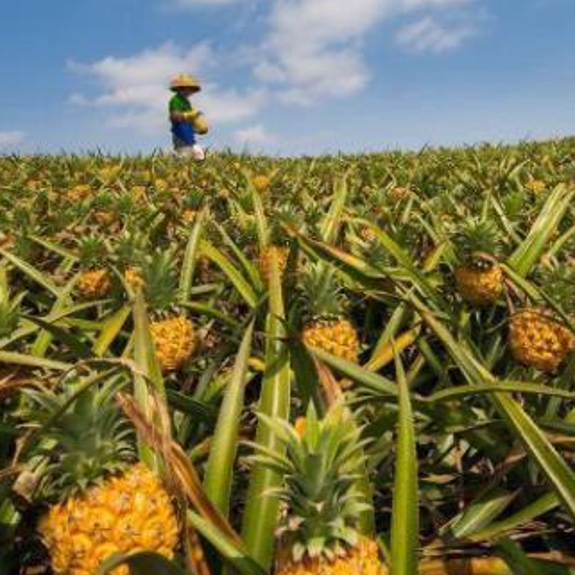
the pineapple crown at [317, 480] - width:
4.8 in
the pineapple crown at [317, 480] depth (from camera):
31.7 in
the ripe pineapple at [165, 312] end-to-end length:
8.9 in
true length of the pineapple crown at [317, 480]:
6.7 in
